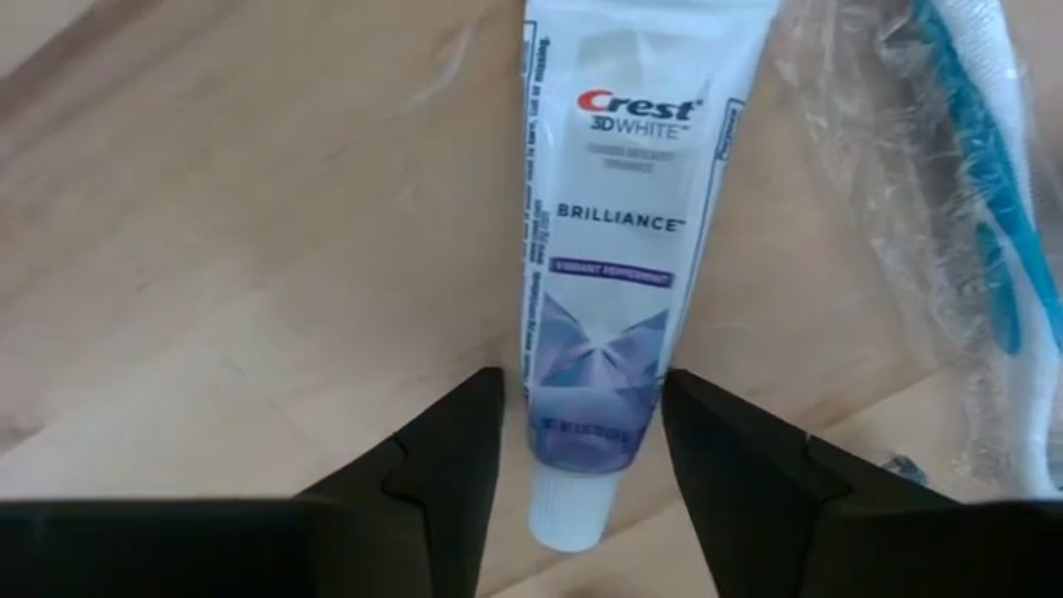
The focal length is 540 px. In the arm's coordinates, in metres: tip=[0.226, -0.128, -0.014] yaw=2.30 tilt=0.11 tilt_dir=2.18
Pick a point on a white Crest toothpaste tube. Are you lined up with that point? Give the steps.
White Crest toothpaste tube: pixel (617, 216)
Going straight down, the gripper lands at: (585, 397)
Error right in the picture ≈ 0.001 m
Error up in the picture ≈ 0.041 m
Picture right, in the arm's axes = (cos(yaw), sin(yaw)) = (cos(2.30), sin(2.30)) = (-0.666, 0.746)
Picture up, in the arm's axes = (-sin(yaw), cos(yaw)) = (-0.746, -0.666)
Move = error right · picture right + error up · picture up = 0.001 · (-0.666, 0.746) + 0.041 · (-0.746, -0.666) = (-0.031, -0.027) m
Goal = tip + move = (0.226, -0.128) + (-0.031, -0.027) = (0.195, -0.155) m
Distance to move = √((-0.031)² + (-0.027)²) = 0.041 m
Lined up (within 0.02 m)? 0.041 ≥ 0.02, so no
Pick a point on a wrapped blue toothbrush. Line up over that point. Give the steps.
Wrapped blue toothbrush: pixel (980, 183)
Going straight down, the gripper lands at: (585, 397)
Error right in the picture ≈ 0.066 m
Error up in the picture ≈ 0.043 m
Picture right, in the arm's axes = (cos(yaw), sin(yaw)) = (cos(2.30), sin(2.30)) = (-0.666, 0.746)
Picture up, in the arm's axes = (-sin(yaw), cos(yaw)) = (-0.746, -0.666)
Move = error right · picture right + error up · picture up = 0.066 · (-0.666, 0.746) + 0.043 · (-0.746, -0.666) = (-0.076, 0.021) m
Goal = tip + move = (0.226, -0.128) + (-0.076, 0.021) = (0.150, -0.107) m
Distance to move = √((-0.076)² + 0.021²) = 0.079 m
Lined up before moving (within 0.02 m)? 0.079 ≥ 0.02, so no
